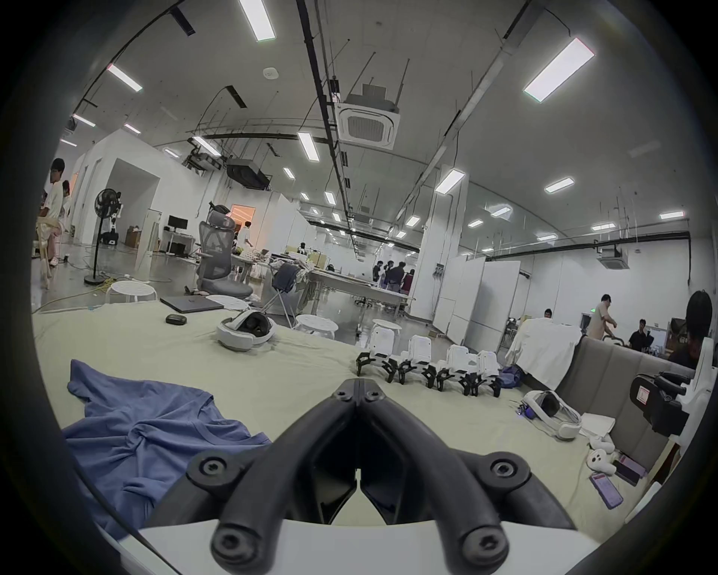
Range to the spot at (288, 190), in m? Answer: 7.311 meters
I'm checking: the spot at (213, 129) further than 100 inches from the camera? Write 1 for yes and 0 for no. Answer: 1
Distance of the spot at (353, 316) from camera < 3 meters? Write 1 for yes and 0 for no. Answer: 0
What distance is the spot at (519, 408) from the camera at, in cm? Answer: 58.4 centimeters
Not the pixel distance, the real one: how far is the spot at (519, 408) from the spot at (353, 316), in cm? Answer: 412.7 centimeters
